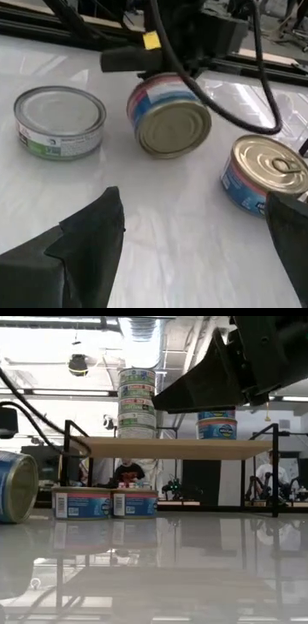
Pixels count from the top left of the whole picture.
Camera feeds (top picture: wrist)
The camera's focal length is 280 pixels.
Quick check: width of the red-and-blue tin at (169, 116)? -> Maybe 7.3 cm.
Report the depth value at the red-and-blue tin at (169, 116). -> Maybe 27.1 cm.
